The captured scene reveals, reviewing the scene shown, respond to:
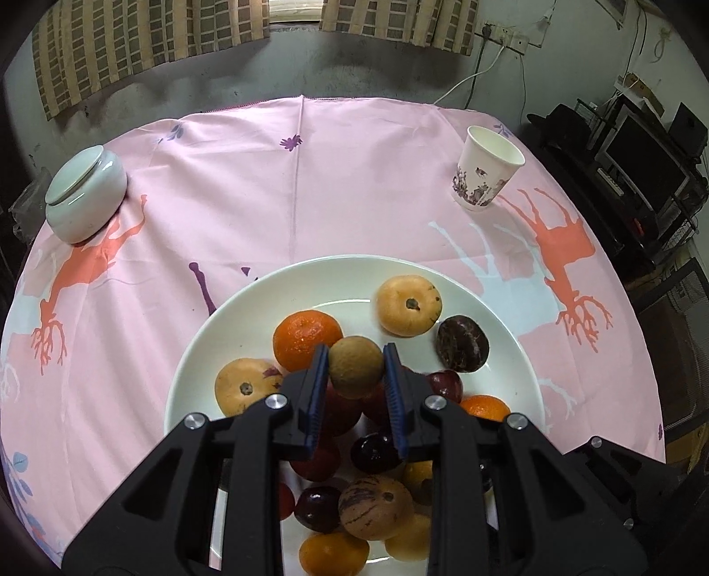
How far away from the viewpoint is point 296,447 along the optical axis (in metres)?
0.065

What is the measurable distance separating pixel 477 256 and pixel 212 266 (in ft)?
0.820

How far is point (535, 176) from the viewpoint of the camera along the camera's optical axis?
0.340 metres

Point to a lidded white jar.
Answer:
(86, 195)

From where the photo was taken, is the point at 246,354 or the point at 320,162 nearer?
the point at 246,354

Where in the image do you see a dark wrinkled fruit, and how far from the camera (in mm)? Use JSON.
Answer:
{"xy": [462, 342], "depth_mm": 162}

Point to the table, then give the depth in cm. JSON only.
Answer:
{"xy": [266, 186], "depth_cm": 27.7}

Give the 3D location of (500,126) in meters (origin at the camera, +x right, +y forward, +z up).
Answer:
(0.296, 0.426, 0.312)

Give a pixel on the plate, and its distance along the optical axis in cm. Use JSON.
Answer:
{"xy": [195, 355], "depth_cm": 14.8}

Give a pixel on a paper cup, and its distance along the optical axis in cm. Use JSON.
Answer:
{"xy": [488, 173], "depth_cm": 24.2}

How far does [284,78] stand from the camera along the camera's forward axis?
0.691m

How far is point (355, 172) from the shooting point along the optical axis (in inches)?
11.82

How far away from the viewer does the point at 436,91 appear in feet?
2.602

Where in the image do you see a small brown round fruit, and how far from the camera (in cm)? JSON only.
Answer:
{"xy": [357, 367], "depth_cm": 10.7}

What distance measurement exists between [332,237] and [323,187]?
0.231 feet

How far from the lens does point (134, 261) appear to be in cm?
21.1

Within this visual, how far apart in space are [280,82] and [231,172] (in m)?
0.679

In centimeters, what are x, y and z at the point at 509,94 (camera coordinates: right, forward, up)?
(63.1, 77.5, 75.6)

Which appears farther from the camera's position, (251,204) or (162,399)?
(251,204)

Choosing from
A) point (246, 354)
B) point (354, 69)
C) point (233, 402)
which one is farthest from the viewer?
point (354, 69)

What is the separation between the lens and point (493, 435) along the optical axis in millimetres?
66

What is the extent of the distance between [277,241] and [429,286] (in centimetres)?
14.2

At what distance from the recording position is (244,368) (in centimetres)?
14.5
